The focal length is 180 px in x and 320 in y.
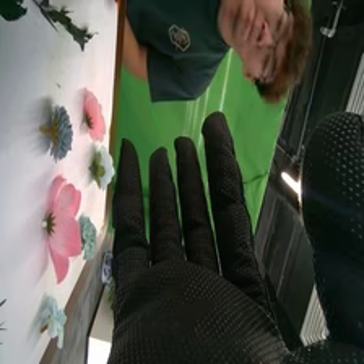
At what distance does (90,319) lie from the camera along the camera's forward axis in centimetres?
256.2

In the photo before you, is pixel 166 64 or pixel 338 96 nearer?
pixel 166 64

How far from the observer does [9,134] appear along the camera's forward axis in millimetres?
160

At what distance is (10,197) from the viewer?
0.555 ft

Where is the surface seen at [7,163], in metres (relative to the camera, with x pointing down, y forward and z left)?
(-0.009, 0.161, 0.156)

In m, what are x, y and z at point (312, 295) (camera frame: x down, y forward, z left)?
(0.682, 1.930, -1.370)

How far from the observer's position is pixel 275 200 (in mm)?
2612

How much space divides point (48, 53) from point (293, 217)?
8.699 ft

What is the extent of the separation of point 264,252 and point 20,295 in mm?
2925

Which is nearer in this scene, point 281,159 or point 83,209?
point 83,209

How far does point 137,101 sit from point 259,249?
2.285 meters

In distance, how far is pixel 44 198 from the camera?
22.0 cm

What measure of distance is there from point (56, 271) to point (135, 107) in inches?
47.75

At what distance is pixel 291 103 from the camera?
8.427 ft

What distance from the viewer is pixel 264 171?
4.873 ft

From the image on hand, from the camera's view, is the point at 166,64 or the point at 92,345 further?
the point at 92,345

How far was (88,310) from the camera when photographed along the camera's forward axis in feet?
8.138

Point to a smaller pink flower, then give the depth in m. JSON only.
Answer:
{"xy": [93, 115], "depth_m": 0.289}
